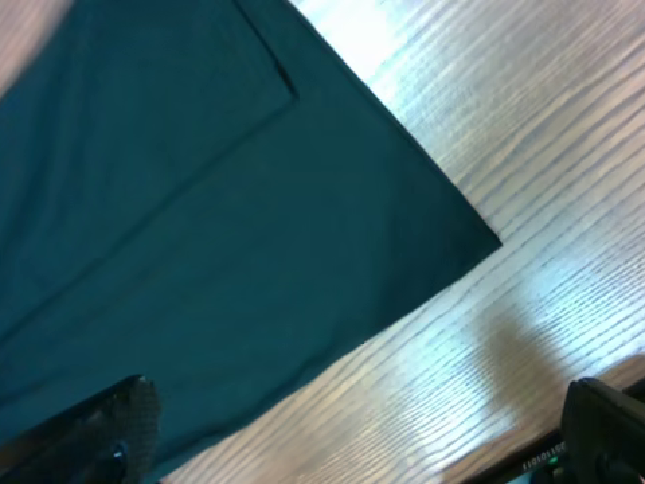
Query: Please estimate the fingertips' distance from the dark fabric at (200, 219).
Result: Roughly 27.2 centimetres.
